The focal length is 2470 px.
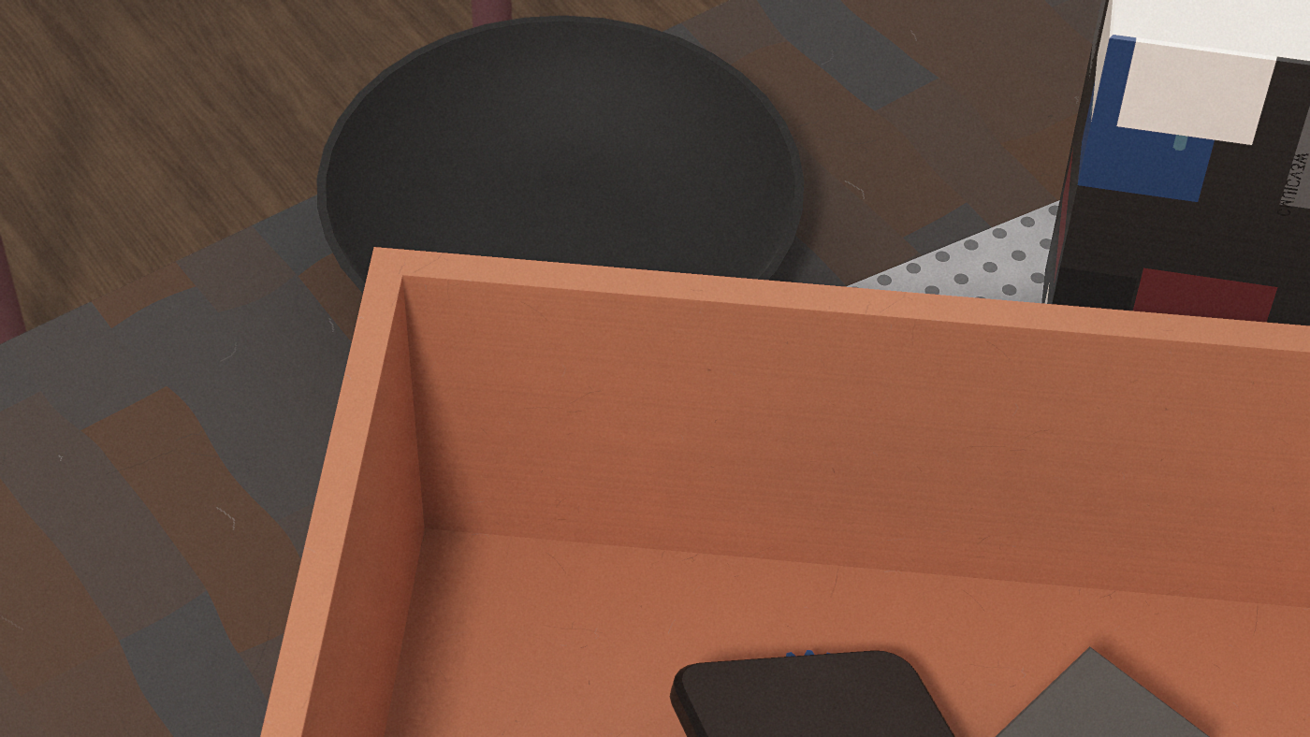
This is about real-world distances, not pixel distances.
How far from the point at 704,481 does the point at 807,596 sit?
5.1 centimetres

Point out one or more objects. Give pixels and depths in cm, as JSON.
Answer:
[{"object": "bowl", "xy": [563, 154], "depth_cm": 87.0}]

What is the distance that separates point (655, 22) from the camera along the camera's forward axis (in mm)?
2072

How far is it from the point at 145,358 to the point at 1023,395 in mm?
298

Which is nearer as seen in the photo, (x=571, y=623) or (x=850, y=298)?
(x=850, y=298)

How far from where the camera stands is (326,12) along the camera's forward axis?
6.799 ft

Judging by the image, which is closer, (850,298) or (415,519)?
(850,298)

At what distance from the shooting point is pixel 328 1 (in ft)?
6.829

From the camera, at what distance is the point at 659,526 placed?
753mm

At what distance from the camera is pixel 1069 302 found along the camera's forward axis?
769 mm

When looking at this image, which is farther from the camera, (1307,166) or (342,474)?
(1307,166)

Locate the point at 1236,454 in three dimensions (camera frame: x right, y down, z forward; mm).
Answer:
(165, 24, 701)

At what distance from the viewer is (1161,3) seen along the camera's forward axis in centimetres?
69.5

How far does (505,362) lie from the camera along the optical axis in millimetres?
701

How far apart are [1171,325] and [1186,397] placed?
25 mm

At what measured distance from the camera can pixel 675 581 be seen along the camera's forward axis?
0.755 m

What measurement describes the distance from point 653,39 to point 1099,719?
30.7 cm

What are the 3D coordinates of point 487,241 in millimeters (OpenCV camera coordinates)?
(-57, -43, 843)
